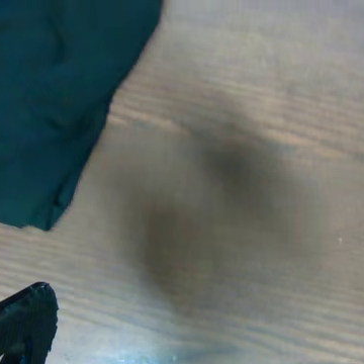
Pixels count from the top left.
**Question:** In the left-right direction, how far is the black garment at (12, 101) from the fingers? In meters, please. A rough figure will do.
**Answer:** 0.17m to the left or so.

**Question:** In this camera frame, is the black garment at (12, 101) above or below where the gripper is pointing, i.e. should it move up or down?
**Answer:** Up.

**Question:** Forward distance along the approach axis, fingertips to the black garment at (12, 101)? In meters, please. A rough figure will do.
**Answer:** Around 0.21m forward.

